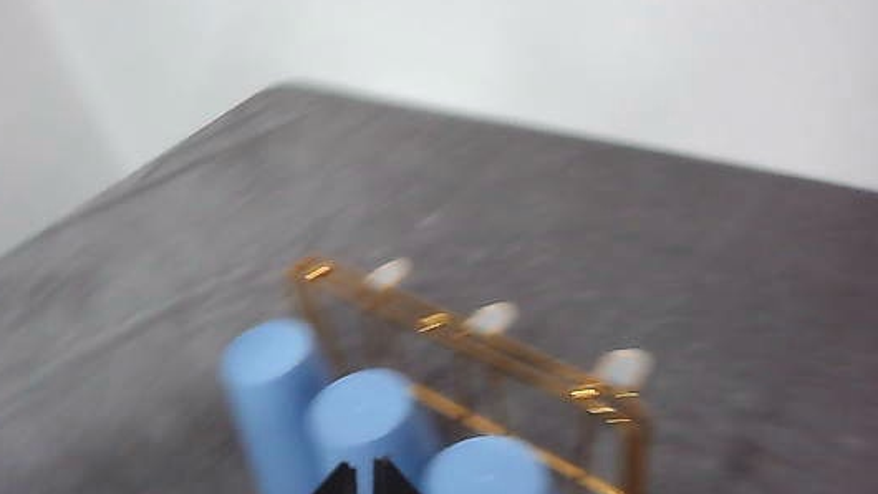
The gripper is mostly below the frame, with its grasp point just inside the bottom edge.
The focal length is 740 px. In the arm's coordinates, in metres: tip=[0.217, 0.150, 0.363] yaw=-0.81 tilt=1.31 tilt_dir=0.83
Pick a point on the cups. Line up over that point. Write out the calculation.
Cups: at (375, 418)
Going straight down, the gripper lands: below the picture
Offset right in the picture ≈ -0.036 m
Offset up in the picture ≈ 0.199 m
Picture right, in the arm's axes = (cos(yaw), sin(yaw)) = (cos(-0.81), sin(-0.81)) = (0.689, -0.724)
Picture up, in the arm's axes = (-sin(yaw), cos(yaw)) = (0.724, 0.689)
Move = offset right * picture right + offset up * picture up = -0.036 * (0.689, -0.724) + 0.199 * (0.724, 0.689) = (0.119, 0.163) m
Goal = tip + move = (0.217, 0.150) + (0.119, 0.163) = (0.336, 0.313) m
Length of the move = sqrt(0.119^2 + 0.163^2) = 0.202 m
Already lined up (within 0.02 m)? 0.202 >= 0.02, so no
